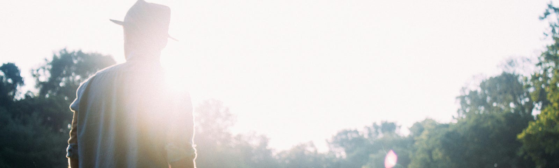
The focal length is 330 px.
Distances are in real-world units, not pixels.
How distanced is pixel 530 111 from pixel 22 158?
5326 cm

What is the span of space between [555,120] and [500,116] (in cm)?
1762

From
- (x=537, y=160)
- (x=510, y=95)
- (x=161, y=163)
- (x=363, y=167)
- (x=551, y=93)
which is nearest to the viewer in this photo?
(x=161, y=163)

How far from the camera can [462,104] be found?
53.4m

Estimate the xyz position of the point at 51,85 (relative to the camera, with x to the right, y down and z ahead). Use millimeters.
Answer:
(-23979, 129, 35219)

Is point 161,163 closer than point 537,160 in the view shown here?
Yes

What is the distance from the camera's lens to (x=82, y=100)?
5.78 ft

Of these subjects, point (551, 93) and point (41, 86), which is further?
point (41, 86)

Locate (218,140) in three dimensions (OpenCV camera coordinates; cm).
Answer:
(-876, 811, 4775)

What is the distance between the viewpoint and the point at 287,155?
75938 mm

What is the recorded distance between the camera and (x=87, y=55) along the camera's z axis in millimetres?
36594

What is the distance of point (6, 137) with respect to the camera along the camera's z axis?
22969 mm

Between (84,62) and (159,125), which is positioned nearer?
(159,125)

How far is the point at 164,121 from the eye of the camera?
63.3 inches

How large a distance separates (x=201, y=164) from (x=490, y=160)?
3268 centimetres

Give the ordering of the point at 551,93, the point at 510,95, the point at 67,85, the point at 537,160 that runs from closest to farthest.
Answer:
1. the point at 551,93
2. the point at 537,160
3. the point at 67,85
4. the point at 510,95

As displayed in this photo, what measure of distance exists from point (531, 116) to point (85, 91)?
49.1 meters

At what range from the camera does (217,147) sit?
1577 inches

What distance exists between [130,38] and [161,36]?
161 millimetres

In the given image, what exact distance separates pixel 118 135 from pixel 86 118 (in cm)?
23

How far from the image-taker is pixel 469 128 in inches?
1591

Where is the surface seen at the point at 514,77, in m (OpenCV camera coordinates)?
(32.22, -0.89, 45.84)

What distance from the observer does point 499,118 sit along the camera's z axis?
39531 millimetres
